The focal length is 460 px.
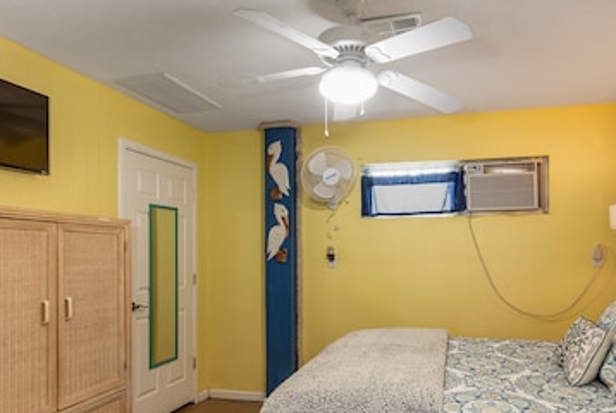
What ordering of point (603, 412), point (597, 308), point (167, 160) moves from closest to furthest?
point (603, 412), point (597, 308), point (167, 160)

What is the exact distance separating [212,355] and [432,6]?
331 cm

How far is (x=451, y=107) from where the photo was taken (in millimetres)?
2382

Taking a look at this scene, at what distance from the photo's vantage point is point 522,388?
170cm

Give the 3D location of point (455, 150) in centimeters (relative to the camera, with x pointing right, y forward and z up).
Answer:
(118, 361, 43)

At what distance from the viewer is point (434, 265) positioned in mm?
3584

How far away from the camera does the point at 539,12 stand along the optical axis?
211cm

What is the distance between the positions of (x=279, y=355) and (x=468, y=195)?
79.4 inches

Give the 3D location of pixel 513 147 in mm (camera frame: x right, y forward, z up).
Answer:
(1603, 3472, 452)

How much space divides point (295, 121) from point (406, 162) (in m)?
0.98

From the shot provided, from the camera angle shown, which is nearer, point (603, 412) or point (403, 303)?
point (603, 412)

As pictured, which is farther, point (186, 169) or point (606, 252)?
point (186, 169)

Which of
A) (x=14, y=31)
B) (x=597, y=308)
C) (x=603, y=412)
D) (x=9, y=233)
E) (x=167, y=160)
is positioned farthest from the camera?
(x=167, y=160)

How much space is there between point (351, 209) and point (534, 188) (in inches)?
56.6

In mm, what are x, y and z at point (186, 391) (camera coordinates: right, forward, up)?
(-992, 3871, -1559)

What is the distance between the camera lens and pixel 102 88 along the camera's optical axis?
3241 millimetres

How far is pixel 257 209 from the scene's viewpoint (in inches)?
161

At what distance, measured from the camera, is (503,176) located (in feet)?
11.4

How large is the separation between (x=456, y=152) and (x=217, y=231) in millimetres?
2154

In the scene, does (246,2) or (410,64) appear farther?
(410,64)

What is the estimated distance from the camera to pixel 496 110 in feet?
11.5

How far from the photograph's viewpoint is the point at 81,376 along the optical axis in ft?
7.54

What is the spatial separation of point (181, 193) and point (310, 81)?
158 cm
